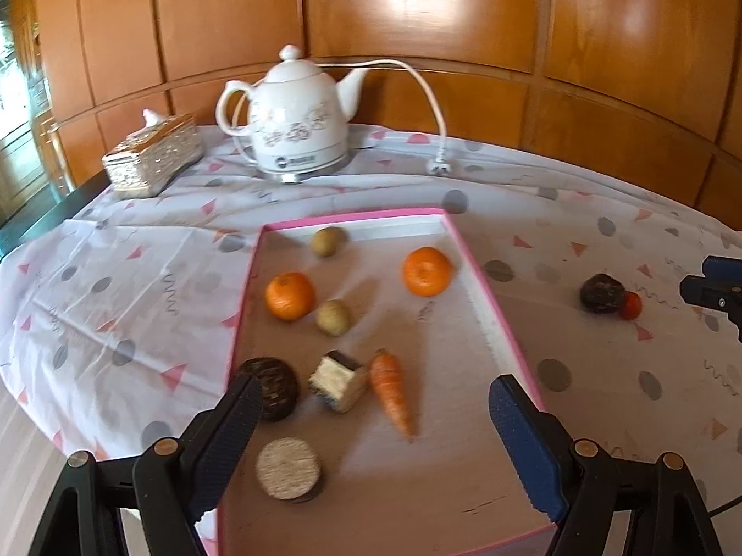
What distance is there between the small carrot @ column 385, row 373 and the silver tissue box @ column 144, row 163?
Just about 52.2 cm.
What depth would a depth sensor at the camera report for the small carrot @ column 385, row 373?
Close to 21.1 cm.
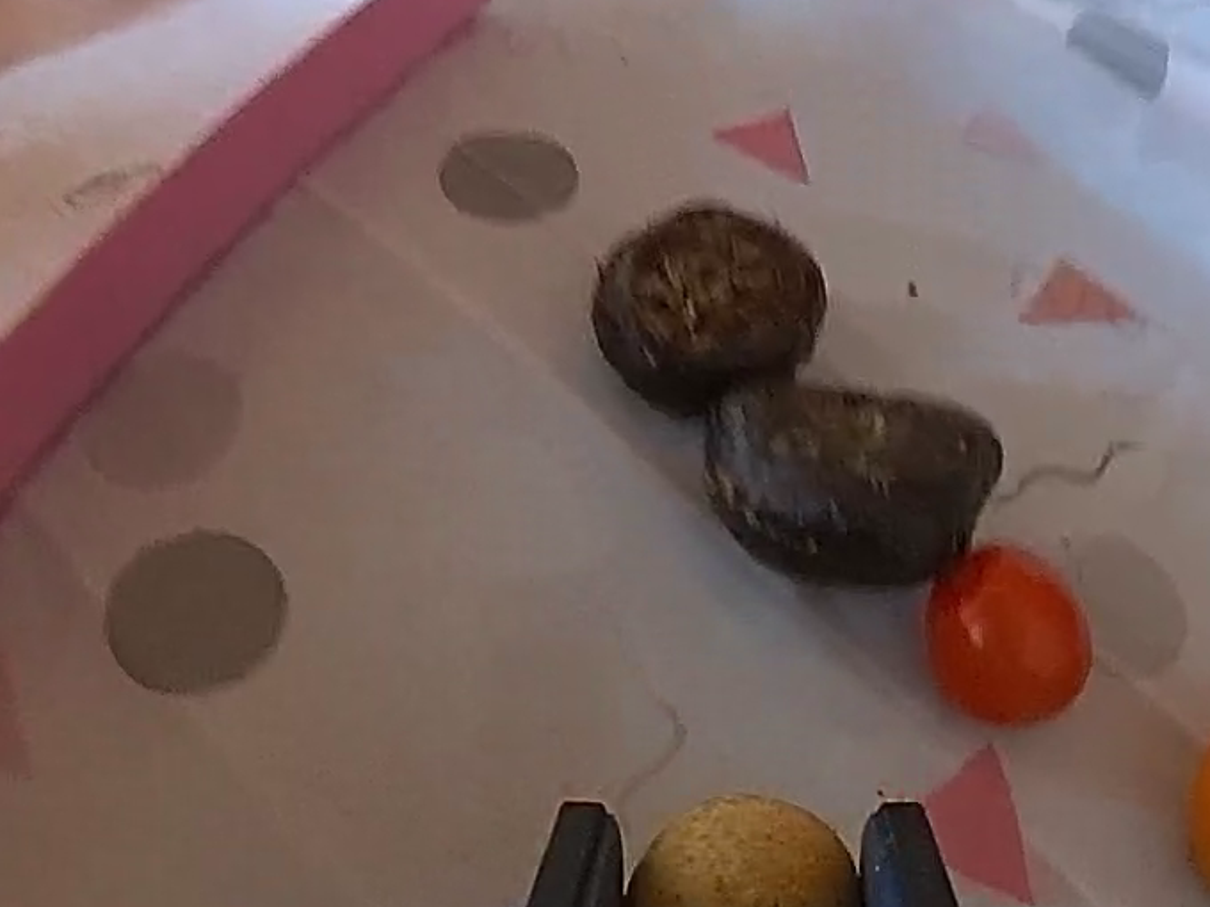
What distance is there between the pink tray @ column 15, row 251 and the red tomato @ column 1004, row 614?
Just about 21.7 cm.
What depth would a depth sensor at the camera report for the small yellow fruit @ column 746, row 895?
Close to 11.4 cm.
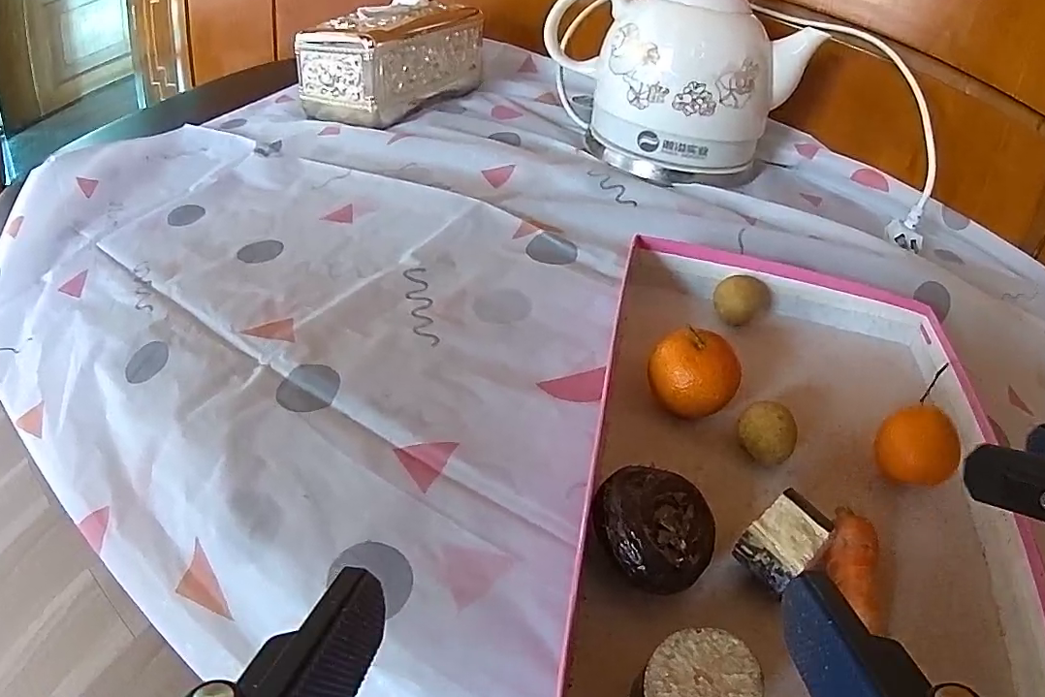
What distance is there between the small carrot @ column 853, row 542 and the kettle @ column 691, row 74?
Just about 35.9 cm.
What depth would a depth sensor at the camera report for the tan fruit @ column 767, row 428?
Close to 23.5 cm.
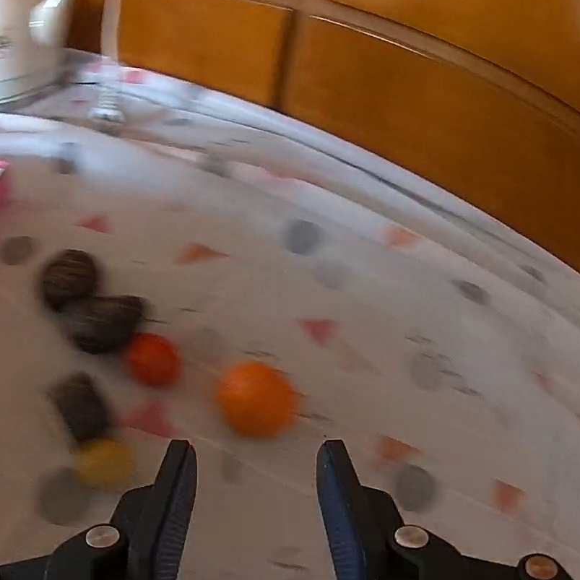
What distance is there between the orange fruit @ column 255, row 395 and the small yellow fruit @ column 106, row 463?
Just about 8.0 cm.
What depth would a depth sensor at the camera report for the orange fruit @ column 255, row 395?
Close to 22.1 cm.
